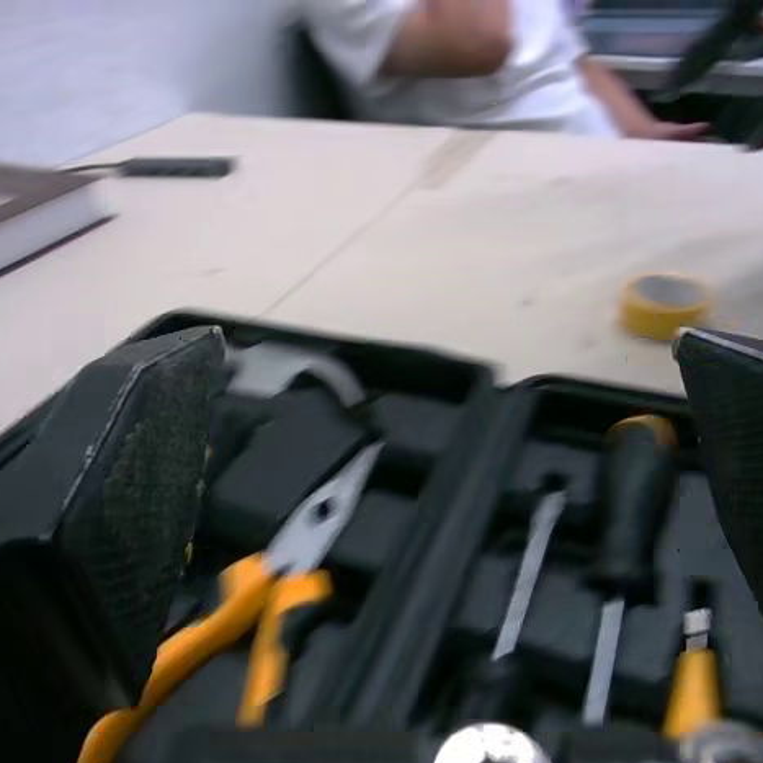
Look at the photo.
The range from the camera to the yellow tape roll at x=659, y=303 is 34 cm.
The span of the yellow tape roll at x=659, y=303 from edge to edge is 4 cm.
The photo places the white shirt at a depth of 89 cm.
